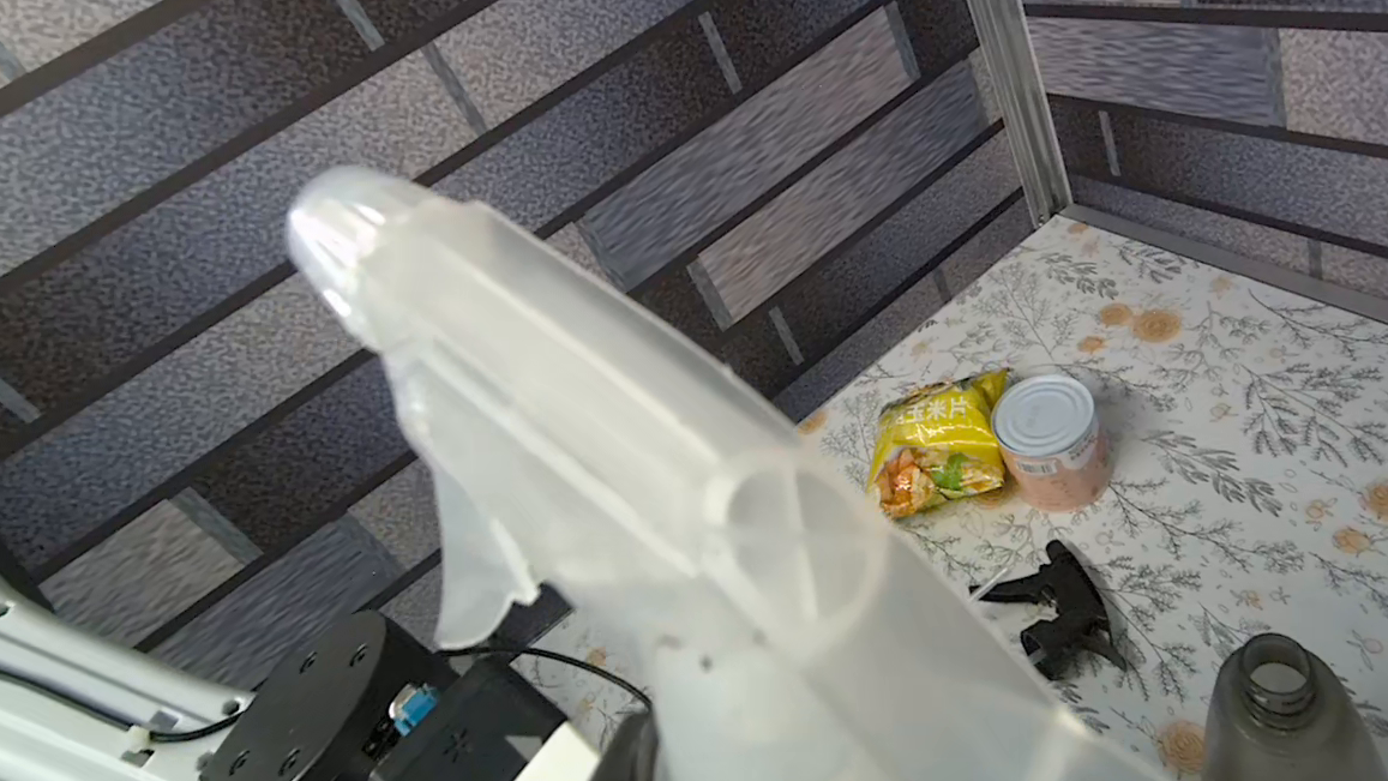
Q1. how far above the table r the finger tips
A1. The tips are 0.406 m up.

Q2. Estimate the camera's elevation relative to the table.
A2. It's 0.493 m up.

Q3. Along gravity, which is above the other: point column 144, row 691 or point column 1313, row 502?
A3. Point column 144, row 691 is higher.

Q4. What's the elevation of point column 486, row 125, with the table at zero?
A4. It's 0.364 m up.

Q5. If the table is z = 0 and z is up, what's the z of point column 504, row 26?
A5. Its height is 0.415 m.

